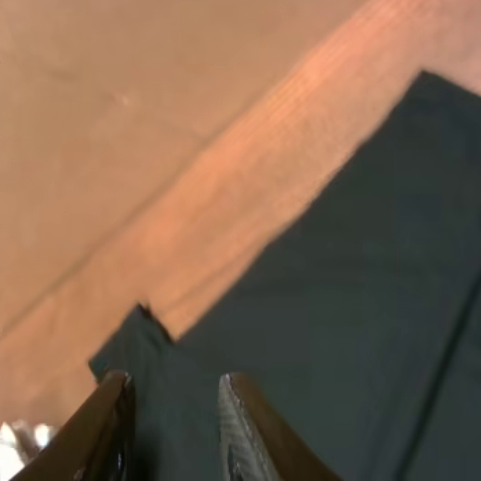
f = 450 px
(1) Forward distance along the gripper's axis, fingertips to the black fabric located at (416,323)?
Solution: 7.9 inches
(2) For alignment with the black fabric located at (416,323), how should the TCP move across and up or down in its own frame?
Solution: Right: 7.0 inches, down: 5.1 inches
